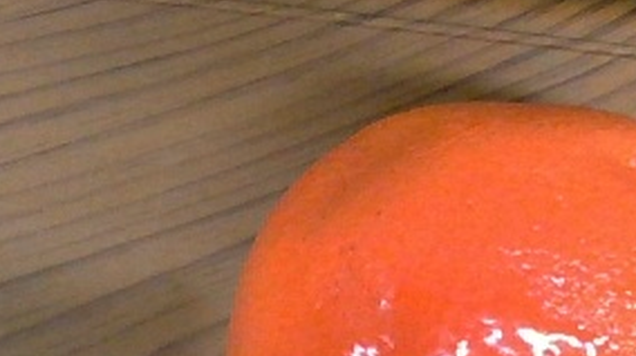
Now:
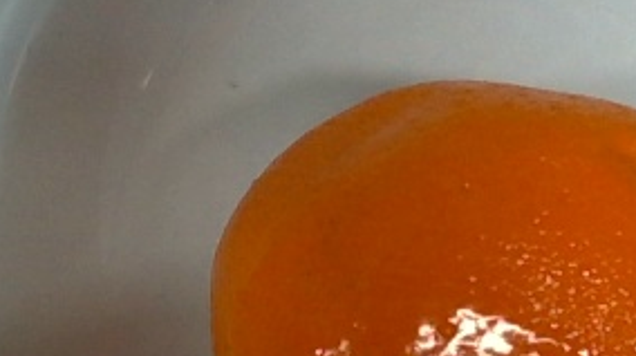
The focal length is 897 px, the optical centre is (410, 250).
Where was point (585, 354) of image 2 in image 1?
moved
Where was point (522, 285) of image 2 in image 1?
moved
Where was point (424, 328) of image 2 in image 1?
moved
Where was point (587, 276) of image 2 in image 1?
moved
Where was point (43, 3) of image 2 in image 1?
out of view
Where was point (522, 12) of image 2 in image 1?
out of view
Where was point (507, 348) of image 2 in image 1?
moved
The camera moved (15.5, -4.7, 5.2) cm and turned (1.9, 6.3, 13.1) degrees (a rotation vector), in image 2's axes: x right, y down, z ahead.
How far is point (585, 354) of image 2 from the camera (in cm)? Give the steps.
In image 1: it moved, so can't triangulate
Estimated depth ≈ 8.0 cm
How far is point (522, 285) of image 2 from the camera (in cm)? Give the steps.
In image 1: it moved, so can't triangulate
Estimated depth ≈ 8.0 cm
